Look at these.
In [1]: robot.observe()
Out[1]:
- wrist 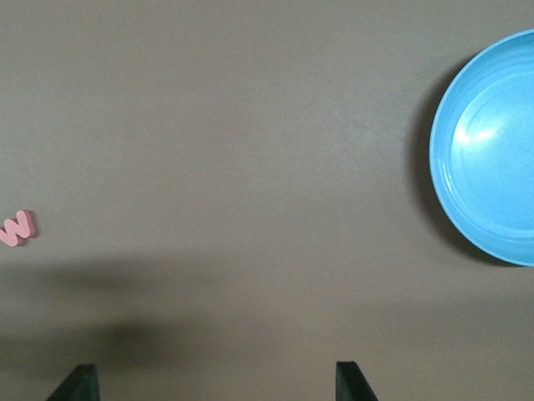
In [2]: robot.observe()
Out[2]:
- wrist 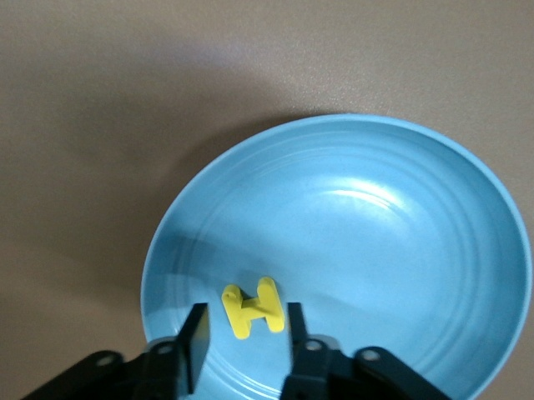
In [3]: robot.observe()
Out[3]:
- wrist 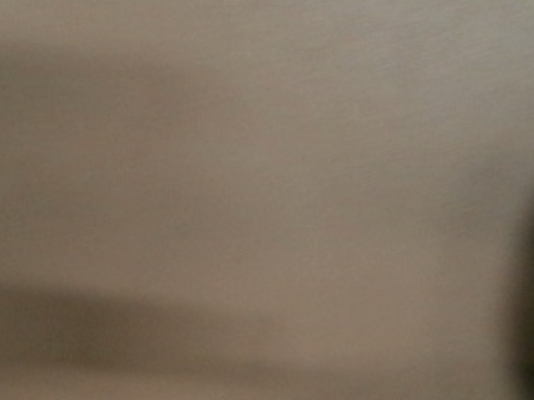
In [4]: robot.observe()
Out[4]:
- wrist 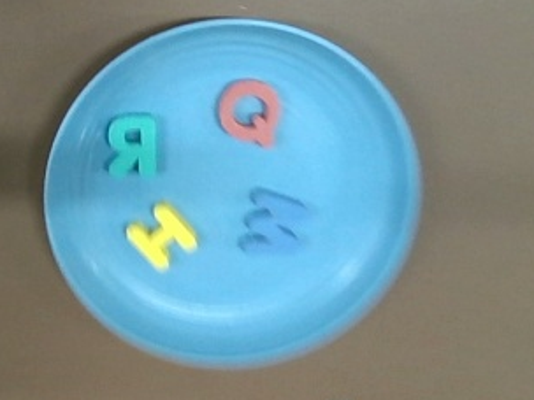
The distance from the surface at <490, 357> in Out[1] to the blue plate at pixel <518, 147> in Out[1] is 19.3 centimeters.
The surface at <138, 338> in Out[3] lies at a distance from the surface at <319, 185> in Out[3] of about 8.4 centimeters.
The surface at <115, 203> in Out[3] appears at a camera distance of 22.4 centimeters.
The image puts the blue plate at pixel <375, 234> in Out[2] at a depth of 17.3 centimeters.
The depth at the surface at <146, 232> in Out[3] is 22.7 centimeters.
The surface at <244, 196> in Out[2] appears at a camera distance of 16.4 centimeters.
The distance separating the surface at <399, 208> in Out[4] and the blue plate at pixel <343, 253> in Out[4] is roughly 4.3 centimeters.
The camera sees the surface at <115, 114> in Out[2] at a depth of 15.7 centimeters.
